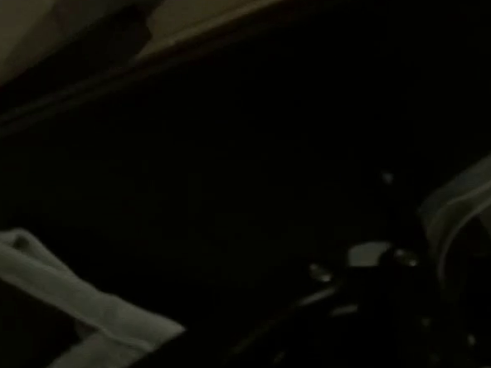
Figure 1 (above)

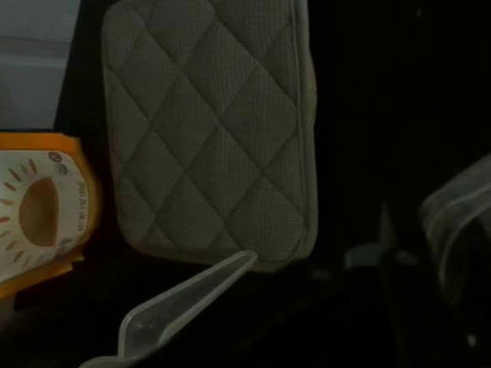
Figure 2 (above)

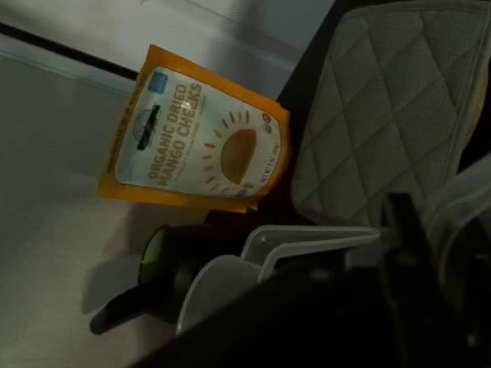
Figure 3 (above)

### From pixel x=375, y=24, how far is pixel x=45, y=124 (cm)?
roughly 52.4 cm

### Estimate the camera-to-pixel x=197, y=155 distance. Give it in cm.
roughly 62.1 cm

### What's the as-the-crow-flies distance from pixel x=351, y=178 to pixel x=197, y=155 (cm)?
roughly 17.3 cm

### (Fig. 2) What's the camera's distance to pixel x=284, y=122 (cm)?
roughly 40.4 cm

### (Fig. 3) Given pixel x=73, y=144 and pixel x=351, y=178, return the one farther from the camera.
pixel x=73, y=144

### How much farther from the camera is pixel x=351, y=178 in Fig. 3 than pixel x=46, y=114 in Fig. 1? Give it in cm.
33.3 cm

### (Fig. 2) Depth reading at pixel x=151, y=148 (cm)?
roughly 49.9 cm

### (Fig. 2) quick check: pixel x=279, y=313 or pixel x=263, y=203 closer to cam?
pixel x=279, y=313

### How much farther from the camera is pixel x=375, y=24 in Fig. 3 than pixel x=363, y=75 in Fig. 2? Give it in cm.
16.5 cm

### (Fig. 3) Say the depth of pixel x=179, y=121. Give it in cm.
roughly 60.7 cm

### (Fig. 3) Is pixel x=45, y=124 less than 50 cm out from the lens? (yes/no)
no

